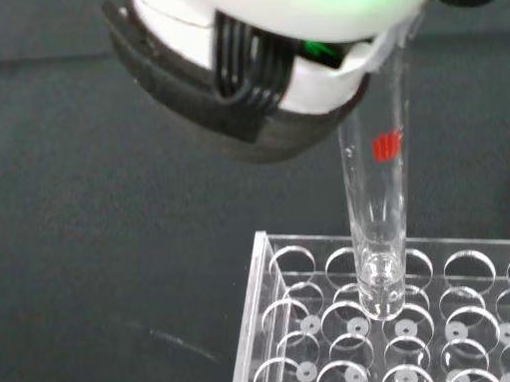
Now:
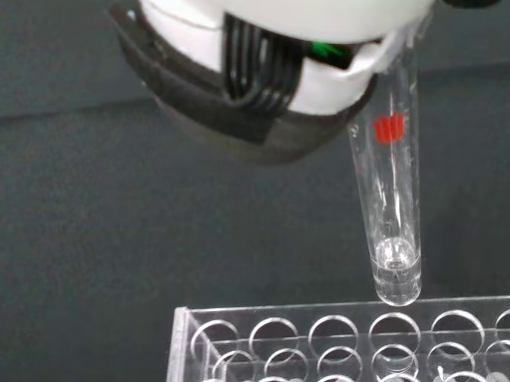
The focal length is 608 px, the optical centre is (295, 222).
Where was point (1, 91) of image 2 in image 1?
[81, 29]
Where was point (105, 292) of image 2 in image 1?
[177, 225]
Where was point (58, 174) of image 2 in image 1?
[134, 110]
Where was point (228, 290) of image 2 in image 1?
[295, 230]
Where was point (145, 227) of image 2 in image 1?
[216, 166]
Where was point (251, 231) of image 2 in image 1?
[320, 175]
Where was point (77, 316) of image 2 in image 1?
[150, 245]
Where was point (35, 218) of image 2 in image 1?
[112, 152]
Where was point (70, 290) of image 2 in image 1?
[144, 221]
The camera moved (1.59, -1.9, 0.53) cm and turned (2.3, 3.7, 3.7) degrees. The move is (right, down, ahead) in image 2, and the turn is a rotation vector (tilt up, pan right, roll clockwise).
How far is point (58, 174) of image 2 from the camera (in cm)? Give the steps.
In image 1: (134, 110)
Lens distortion: small
With the camera's turn undone = (134, 110) rotated by (-2.3, -3.7, -3.7) degrees = (86, 145)
Shift in y = 145 - 174 = -29 px
Pixels from centre = 145 - 222 = -77 px
Depth = (focal length · move down - pixels from centre · move ahead) / shift = (608 · (-1.9) - (-77) · 0.53) / (-29) = (-1155.2 - (-40.81)) / (-29) = -1114.39 / (-29) = 38.4 cm
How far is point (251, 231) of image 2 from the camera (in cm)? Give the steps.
In image 1: (320, 175)
Lens distortion: small
With the camera's turn undone = (320, 175) rotated by (-2.3, -3.7, -3.7) degrees = (278, 199)
Shift in y = 199 - 231 = -32 px
Pixels from centre = 199 - 222 = -23 px
Depth = (focal length · move down - pixels from centre · move ahead) / shift = (608 · (-1.9) - (-23) · 0.53) / (-32) = (-1155.2 - (-12.19)) / (-32) = -1143.01 / (-32) = 35.7 cm
